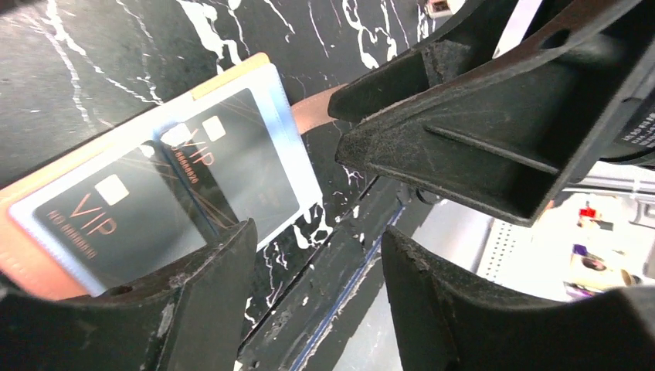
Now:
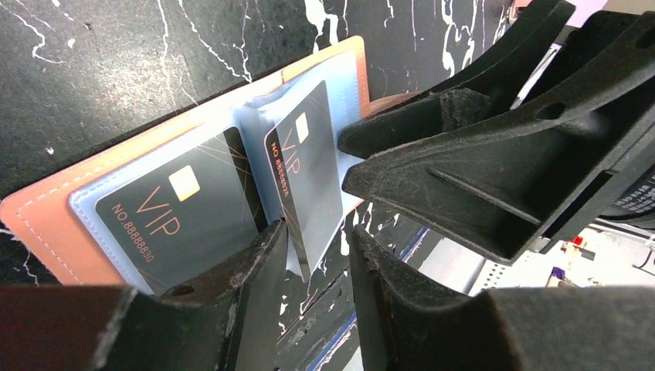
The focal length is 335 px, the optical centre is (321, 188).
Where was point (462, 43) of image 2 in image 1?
[380, 43]
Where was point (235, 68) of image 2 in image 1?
[144, 96]
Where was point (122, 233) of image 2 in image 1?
[61, 235]
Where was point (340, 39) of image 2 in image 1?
[243, 59]
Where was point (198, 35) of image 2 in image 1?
[103, 75]
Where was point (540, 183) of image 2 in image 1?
moved
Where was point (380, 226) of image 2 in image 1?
[337, 219]
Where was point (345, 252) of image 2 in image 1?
[304, 245]
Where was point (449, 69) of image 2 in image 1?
[373, 68]
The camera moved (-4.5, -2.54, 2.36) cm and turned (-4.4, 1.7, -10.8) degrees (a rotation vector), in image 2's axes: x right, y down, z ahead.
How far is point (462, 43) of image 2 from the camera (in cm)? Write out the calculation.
In image 1: (380, 43)
Lens distortion: small
Without the rotation = (380, 43) rotated by (4.4, -1.7, 10.8) degrees = (401, 26)
Disparity in x = 401 - 462 = -61 px
Pixels from centre = 401 - 321 = 80 px
Depth = (focal length · move right - pixels from centre · move ahead) / disparity = (335 · (-4.5) - 80 · 2.36) / (-61) = (-1507.5 - 188.8) / (-61) = -1696.3 / (-61) = 27.8 cm
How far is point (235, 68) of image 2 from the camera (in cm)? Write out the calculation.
In image 1: (144, 96)
Lens distortion: small
Without the rotation = (144, 96) rotated by (4.4, -1.7, 10.8) degrees = (150, 32)
Disparity in x = 150 - 235 = -85 px
Pixels from centre = 150 - 321 = -171 px
Depth = (focal length · move right - pixels from centre · move ahead) / disparity = (335 · (-4.5) - (-171) · 2.36) / (-85) = (-1507.5 - (-403.56)) / (-85) = -1103.94 / (-85) = 13.0 cm
